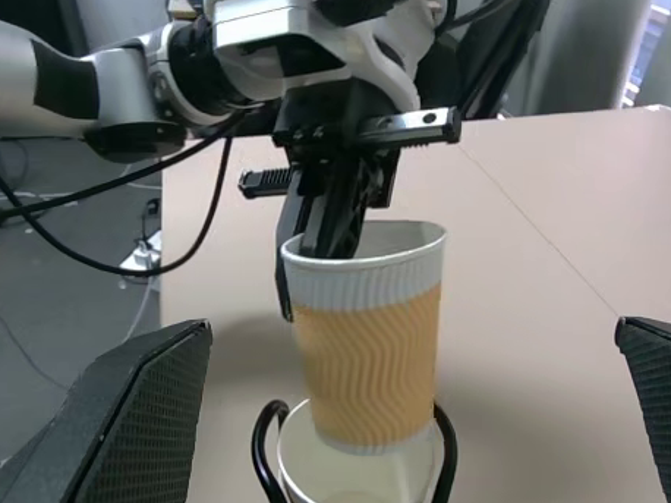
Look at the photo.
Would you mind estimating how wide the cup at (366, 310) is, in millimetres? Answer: ~55 mm
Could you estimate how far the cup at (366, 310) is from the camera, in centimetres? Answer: ~20.7 cm
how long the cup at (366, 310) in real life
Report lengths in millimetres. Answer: ~100 mm
